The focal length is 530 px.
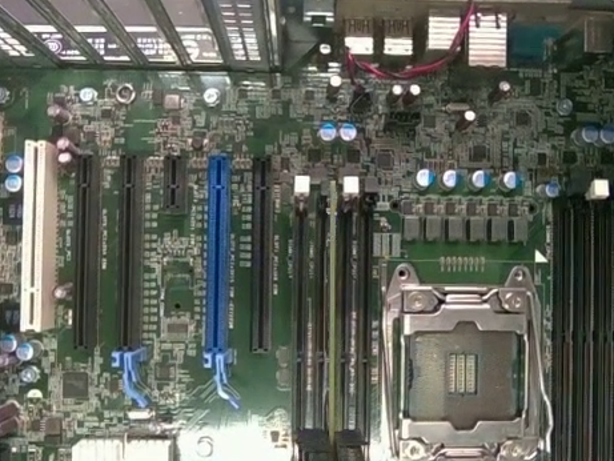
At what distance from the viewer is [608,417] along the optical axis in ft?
0.82

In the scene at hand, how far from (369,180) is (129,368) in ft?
0.46

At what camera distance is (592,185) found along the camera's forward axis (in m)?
0.24

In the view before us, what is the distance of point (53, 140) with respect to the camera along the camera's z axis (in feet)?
0.83

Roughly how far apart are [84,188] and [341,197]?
12.2 centimetres

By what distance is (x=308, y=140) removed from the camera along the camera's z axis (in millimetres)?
258

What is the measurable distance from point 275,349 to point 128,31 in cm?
15.5

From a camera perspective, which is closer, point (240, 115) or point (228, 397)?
point (228, 397)

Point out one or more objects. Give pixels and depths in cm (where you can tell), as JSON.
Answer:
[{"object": "silver processor socket", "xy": [465, 372], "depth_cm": 25.0}, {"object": "long thin green ram stick", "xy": [333, 327]}]

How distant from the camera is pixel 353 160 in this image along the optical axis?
258mm

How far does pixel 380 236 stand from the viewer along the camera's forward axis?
256 mm

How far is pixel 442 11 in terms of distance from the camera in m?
0.23

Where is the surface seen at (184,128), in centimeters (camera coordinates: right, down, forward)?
(-6.0, -4.9, 25.7)

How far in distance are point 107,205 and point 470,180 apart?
0.578ft

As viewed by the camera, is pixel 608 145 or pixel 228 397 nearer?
pixel 228 397

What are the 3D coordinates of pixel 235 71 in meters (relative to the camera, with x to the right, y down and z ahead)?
(-0.035, -0.078, 0.259)

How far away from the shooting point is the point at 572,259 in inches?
10.09
